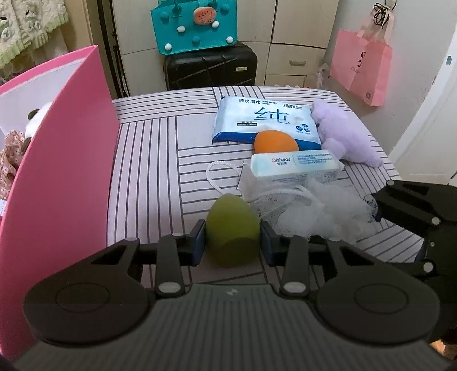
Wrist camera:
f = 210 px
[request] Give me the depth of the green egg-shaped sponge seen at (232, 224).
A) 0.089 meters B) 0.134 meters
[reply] B
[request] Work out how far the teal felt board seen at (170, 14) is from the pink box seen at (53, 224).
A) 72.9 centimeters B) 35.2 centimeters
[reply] A
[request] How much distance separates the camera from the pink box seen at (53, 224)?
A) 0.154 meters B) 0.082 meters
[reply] B
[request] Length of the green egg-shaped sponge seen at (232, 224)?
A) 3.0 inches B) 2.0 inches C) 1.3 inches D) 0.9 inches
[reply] B
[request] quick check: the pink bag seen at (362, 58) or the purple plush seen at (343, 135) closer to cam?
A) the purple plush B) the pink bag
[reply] A
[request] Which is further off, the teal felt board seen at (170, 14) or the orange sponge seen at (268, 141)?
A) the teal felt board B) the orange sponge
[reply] A
